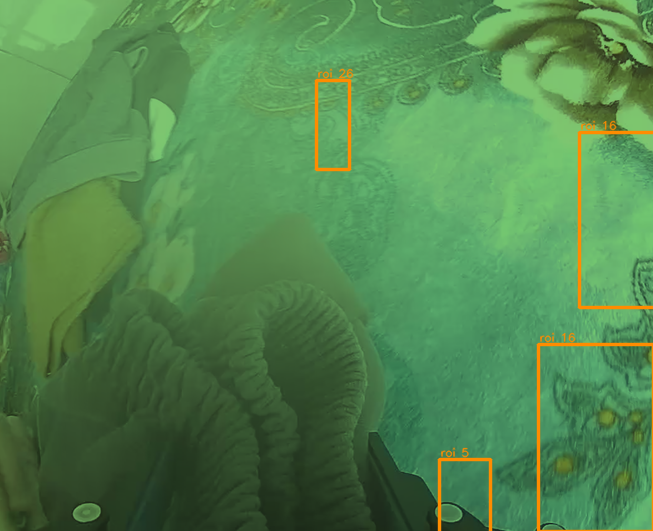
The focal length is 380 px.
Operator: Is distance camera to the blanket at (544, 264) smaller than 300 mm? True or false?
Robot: True.
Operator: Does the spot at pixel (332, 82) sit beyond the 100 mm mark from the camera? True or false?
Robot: True.
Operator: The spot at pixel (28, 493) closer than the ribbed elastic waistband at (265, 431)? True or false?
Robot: False.
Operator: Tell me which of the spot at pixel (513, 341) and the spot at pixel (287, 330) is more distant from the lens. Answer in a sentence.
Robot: Seen from the camera, of the spot at pixel (513, 341) and the spot at pixel (287, 330) the further one is the spot at pixel (513, 341).
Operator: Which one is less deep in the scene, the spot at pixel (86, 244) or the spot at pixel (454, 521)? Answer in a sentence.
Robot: Of the spot at pixel (454, 521) and the spot at pixel (86, 244), the one nearer the lens is the spot at pixel (454, 521).
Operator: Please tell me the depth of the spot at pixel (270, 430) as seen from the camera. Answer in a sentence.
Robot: Looking through the camera, the spot at pixel (270, 430) is about 95 mm away.
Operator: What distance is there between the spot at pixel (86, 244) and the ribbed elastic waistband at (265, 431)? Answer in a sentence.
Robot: The vector from the spot at pixel (86, 244) to the ribbed elastic waistband at (265, 431) has a length of 287 mm.
